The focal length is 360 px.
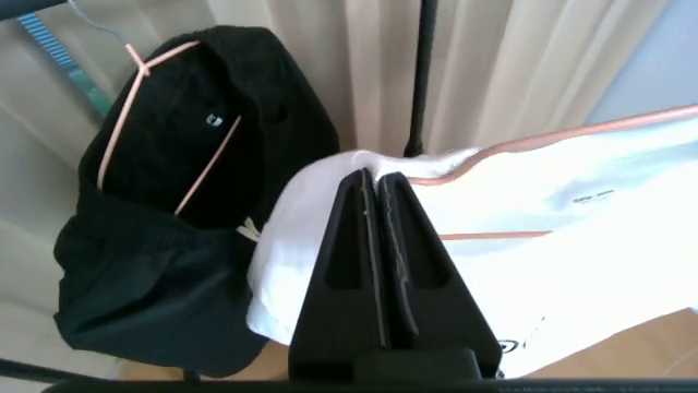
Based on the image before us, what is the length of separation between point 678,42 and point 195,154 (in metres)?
1.275

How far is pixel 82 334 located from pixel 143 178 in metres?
0.153

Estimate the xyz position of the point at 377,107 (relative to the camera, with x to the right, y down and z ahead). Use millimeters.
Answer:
(70, -197, 785)

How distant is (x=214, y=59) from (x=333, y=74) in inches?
12.52

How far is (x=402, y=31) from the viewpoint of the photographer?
2.138 ft

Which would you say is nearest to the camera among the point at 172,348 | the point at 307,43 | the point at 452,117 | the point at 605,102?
the point at 172,348

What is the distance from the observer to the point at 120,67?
18.91 inches

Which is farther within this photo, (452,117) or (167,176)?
(452,117)

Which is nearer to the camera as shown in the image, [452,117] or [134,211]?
[134,211]

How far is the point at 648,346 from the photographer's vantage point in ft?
3.594

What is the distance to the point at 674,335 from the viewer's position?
3.626 ft

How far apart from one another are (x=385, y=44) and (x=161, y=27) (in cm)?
37.4

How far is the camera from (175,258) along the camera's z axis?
0.359 metres

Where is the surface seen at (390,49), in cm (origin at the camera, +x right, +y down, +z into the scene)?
(8.5, -28.0, 67.4)

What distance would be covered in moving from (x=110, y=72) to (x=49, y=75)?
6.7 centimetres

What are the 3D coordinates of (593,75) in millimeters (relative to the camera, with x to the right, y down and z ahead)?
(764, -372, 1081)

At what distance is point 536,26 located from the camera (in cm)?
77.2

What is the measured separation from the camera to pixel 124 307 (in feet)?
1.110

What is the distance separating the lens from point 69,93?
473 millimetres

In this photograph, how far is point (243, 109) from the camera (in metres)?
0.431

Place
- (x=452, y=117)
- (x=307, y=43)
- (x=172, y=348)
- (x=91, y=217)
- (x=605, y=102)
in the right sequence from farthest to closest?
(x=605, y=102), (x=452, y=117), (x=307, y=43), (x=172, y=348), (x=91, y=217)

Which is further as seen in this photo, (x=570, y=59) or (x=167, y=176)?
(x=570, y=59)

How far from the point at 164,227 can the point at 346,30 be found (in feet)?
1.484
